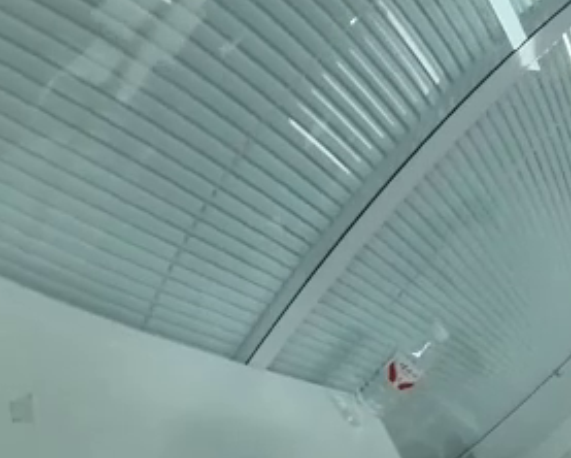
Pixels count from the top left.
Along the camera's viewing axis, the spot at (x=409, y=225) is 0.470 meters out.
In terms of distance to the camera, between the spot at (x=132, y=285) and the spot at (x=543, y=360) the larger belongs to the spot at (x=543, y=360).
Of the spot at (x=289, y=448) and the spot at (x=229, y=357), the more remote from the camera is the spot at (x=229, y=357).
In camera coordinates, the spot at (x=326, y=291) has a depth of 0.486 meters.
